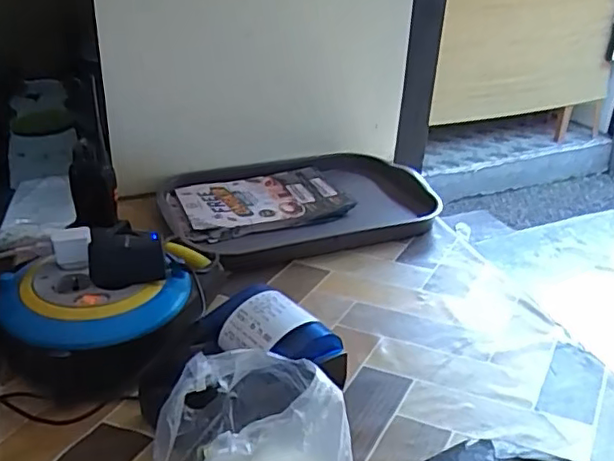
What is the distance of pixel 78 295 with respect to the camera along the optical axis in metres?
0.566

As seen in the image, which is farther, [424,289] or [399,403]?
[424,289]

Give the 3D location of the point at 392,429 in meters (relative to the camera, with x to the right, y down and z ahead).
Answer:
(0.078, 0.181, 0.557)

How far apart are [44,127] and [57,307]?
93.00 inches

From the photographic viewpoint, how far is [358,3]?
959 millimetres

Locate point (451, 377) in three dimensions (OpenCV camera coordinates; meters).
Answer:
(0.147, 0.149, 0.622)

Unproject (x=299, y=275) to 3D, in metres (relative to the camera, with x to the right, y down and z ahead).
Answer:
(-0.010, 0.057, 0.767)

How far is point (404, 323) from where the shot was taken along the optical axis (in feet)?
2.289

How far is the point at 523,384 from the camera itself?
24.27 inches

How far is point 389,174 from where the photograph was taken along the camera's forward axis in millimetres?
1027

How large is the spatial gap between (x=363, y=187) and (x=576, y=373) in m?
0.465

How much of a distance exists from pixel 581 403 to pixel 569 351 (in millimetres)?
78

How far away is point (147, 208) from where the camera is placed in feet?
2.930

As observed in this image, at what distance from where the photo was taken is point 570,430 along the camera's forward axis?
569 millimetres

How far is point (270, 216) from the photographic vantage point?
2.855 ft

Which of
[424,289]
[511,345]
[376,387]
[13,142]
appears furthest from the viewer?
[13,142]

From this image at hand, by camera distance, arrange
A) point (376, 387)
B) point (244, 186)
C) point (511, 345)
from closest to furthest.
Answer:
point (376, 387) < point (511, 345) < point (244, 186)

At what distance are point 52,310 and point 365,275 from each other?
1.269 feet

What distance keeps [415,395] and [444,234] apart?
345 mm

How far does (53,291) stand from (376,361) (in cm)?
33.1

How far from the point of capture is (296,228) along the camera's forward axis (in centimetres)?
87.0

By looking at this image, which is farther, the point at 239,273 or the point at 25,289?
the point at 239,273

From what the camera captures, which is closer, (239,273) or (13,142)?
(239,273)
